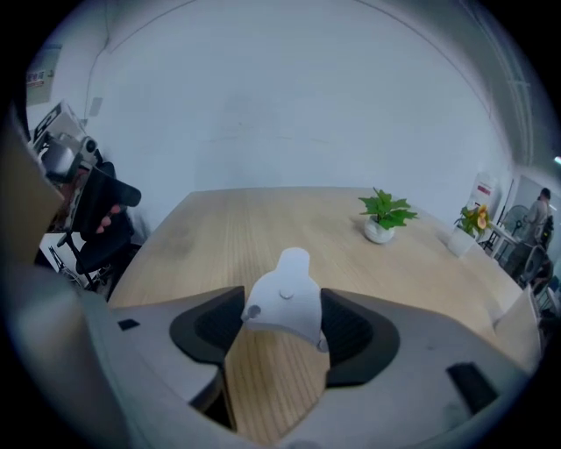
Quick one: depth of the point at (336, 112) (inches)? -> about 22.7 inches
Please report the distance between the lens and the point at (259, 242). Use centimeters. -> about 23.0 centimeters
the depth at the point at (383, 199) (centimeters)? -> about 21.1 centimeters
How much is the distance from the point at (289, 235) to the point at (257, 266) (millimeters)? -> about 94 millimeters
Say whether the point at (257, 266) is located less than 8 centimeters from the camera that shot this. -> no
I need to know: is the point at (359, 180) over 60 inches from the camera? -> no
